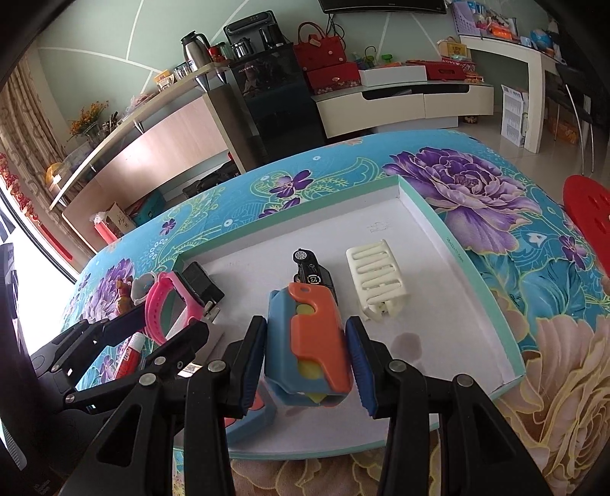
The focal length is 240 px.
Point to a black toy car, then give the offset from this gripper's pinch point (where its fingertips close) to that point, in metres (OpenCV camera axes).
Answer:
[314,271], offset (0.007, -0.029, 0.056)

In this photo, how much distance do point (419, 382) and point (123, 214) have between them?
175.1 centimetres

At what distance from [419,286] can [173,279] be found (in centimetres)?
19.8

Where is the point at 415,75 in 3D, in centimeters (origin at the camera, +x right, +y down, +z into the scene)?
(65.7, -110.0, 92.7)

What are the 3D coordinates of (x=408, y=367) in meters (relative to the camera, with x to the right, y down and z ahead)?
(0.039, 0.039, 0.074)

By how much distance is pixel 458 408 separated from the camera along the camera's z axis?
0.172 feet

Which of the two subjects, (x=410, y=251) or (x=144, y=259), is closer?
(x=410, y=251)

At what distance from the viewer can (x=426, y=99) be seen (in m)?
0.991

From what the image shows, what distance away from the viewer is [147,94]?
968 mm

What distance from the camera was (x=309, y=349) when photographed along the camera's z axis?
0.102 meters

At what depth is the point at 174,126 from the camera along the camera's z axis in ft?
3.571

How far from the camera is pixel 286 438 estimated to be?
13.4cm

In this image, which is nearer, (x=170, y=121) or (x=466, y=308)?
(x=466, y=308)

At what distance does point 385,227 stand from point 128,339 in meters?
0.353

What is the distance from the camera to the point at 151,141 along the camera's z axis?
1120mm

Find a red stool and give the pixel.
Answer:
[588,202]

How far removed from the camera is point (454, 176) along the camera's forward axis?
24.3 centimetres

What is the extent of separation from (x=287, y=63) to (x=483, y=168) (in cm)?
105.1

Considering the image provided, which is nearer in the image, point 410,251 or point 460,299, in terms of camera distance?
point 460,299
